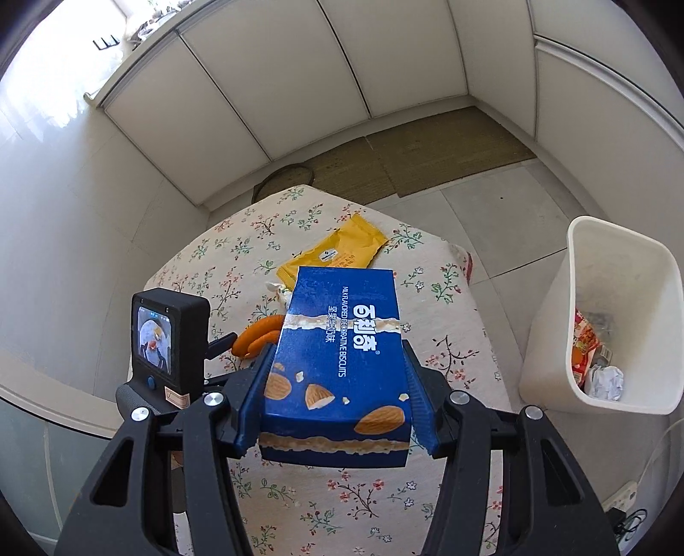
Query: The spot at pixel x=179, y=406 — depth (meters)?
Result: 0.145 meters.
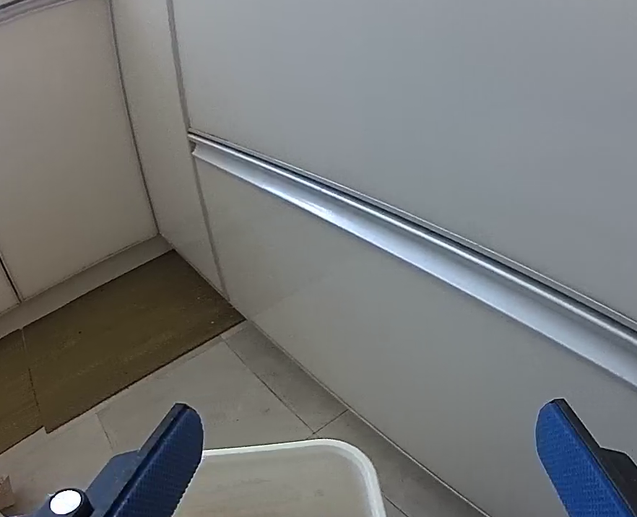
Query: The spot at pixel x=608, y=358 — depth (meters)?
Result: 0.233 meters.
